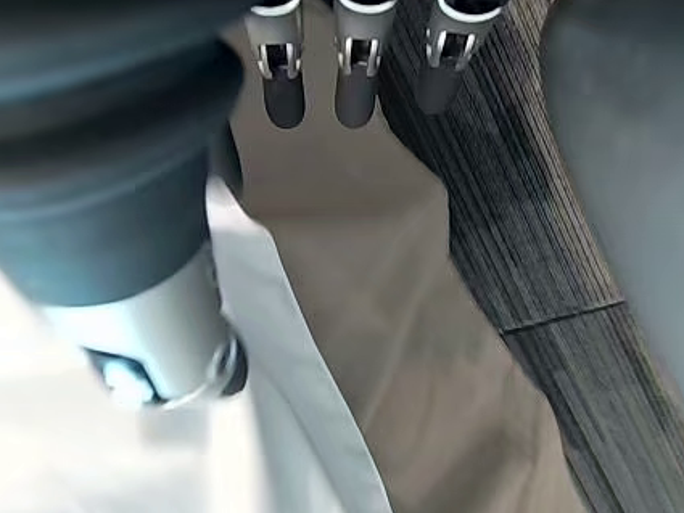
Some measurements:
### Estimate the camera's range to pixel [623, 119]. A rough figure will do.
14 cm

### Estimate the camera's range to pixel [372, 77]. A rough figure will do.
15 cm

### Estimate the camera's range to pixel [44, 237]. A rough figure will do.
6 cm

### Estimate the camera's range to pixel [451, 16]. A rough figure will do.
12 cm

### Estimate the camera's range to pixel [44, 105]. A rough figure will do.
5 cm

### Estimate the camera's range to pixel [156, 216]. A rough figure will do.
7 cm

